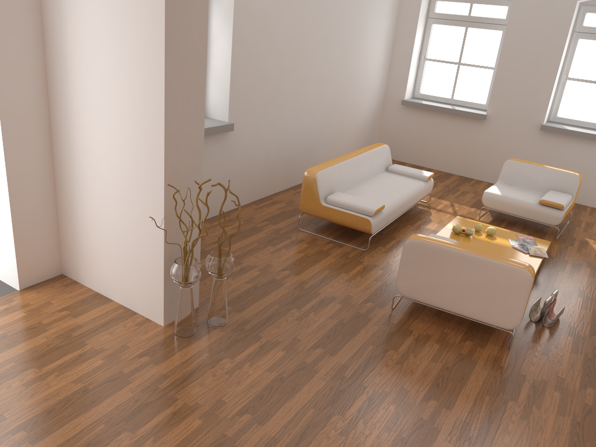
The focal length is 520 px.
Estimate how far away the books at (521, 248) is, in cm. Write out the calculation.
Edge pixels: (511, 245), (529, 252)
True span ≈ 18.8 cm
Apparent span = √((529 - 511)² + (252 - 245)²) = 19 px
Depth = focal length · true span / apparent span = 520 · 18.8 / 19 = 514.5 cm
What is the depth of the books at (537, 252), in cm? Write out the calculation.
Edge pixels: (527, 245), (548, 257)
True span ≈ 23.9 cm
Apparent span = √((548 - 527)² + (257 - 245)²) = 24 px
Depth = focal length · true span / apparent span = 520 · 23.9 / 24 = 517.8 cm
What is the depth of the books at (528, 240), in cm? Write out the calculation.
Edge pixels: (516, 234), (537, 245)
True span ≈ 24.8 cm
Apparent span = √((537 - 516)² + (245 - 234)²) = 24 px
Depth = focal length · true span / apparent span = 520 · 24.8 / 24 = 537.3 cm
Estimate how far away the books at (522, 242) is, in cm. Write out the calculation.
Edge pixels: (510, 243), (534, 241)
True span ≈ 25.0 cm
Apparent span = √((534 - 510)² + (243 - 241)²) = 24 px
Depth = focal length · true span / apparent span = 520 · 25.0 / 24 = 541.7 cm
